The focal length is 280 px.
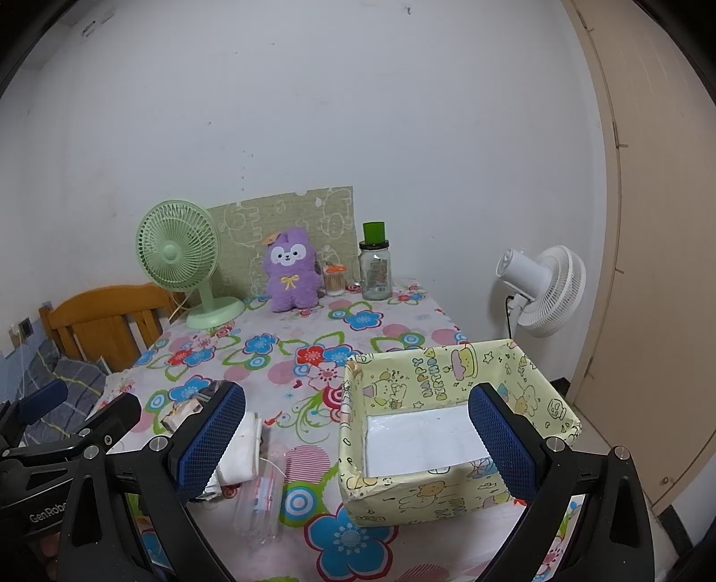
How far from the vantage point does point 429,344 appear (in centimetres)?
47.4

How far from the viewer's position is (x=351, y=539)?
18.2cm

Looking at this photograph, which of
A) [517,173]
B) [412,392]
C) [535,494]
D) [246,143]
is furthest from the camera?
[517,173]

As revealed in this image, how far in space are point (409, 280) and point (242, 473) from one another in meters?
0.668

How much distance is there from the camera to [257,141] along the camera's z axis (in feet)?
2.024

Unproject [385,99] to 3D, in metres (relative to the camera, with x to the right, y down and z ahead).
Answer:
(0.082, -0.571, 0.600)

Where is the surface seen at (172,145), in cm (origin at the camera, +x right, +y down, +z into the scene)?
(-53.8, -47.6, 57.4)

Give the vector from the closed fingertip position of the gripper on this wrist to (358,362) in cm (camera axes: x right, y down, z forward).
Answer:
(0.2, 2.1, 15.6)

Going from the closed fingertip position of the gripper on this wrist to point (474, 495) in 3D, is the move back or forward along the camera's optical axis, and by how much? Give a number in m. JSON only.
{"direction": "forward", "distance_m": 0.036}

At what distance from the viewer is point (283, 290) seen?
0.646 meters

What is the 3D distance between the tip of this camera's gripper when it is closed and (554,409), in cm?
19.1

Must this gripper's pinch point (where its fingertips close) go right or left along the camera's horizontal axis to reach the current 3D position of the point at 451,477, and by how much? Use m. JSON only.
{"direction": "right", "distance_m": 0.062}

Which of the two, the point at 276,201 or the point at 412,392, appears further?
the point at 276,201

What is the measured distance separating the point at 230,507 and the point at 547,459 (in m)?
0.290

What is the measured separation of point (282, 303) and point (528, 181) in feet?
2.795

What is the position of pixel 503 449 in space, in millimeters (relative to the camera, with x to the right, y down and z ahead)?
(50, 48, 74)

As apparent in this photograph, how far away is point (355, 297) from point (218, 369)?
37.8cm

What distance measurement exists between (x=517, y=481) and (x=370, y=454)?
234mm

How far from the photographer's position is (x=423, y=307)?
614 mm

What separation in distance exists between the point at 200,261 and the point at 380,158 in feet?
1.730

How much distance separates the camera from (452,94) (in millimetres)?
596

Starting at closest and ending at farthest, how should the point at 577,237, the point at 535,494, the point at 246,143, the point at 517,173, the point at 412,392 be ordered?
the point at 535,494 → the point at 412,392 → the point at 246,143 → the point at 517,173 → the point at 577,237

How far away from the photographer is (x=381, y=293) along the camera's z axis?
2.182 feet

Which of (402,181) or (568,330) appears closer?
(402,181)

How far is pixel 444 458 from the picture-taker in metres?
0.250

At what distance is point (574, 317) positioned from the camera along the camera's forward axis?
3.044 ft
